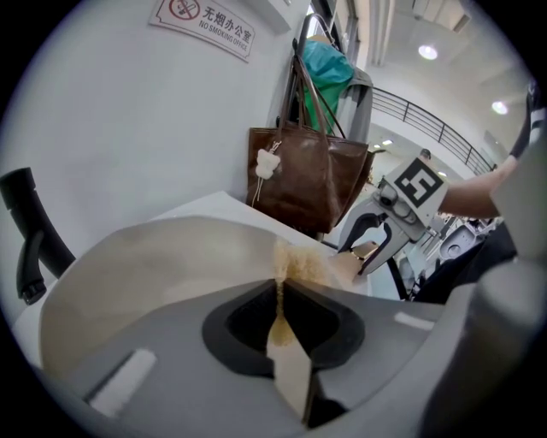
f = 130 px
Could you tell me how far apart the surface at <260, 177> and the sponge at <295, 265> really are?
approx 31.6 centimeters
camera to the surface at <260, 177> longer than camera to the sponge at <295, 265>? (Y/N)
Y
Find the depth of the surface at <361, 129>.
Roughly 41.5 centimeters from the viewpoint.
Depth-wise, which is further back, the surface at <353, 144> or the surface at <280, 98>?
The surface at <280, 98> is further away.
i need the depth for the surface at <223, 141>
About 29.8 centimeters.
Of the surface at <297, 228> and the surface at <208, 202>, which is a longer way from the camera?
The surface at <297, 228> is the farther one.
